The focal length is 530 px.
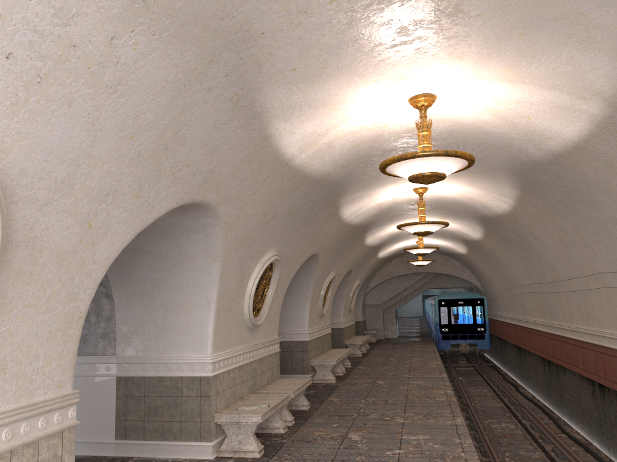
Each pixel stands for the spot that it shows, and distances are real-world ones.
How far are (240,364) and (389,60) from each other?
187 inches

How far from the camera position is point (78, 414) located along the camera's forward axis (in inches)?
270

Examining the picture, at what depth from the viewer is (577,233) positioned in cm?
844

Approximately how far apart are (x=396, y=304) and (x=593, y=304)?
17.7 meters

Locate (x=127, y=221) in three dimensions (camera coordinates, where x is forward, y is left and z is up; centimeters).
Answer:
(425, 144, 7)

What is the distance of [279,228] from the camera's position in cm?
795

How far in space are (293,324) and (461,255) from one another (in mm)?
10927

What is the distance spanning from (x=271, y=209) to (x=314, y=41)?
10.4 ft

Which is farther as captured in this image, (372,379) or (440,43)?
(372,379)

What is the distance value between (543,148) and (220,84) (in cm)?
440

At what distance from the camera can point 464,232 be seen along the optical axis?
15556 millimetres

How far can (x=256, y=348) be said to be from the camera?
8369 millimetres

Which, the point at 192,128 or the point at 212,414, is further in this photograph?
the point at 212,414

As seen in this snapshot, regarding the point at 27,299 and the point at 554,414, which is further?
the point at 554,414

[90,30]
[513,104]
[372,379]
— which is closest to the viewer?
[90,30]

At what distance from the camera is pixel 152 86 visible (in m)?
3.53

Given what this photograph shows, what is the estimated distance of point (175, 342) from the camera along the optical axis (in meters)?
6.74

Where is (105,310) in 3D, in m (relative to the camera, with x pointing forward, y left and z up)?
(6.94, 2.64, -1.03)

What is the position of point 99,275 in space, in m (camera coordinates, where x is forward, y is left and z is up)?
(4.13, 1.62, -0.34)

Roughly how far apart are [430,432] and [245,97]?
5383 millimetres

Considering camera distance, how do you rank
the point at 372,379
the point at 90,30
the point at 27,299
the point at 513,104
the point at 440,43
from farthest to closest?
the point at 372,379
the point at 513,104
the point at 440,43
the point at 27,299
the point at 90,30

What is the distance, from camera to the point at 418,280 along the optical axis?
25242mm

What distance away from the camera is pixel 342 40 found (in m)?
4.30
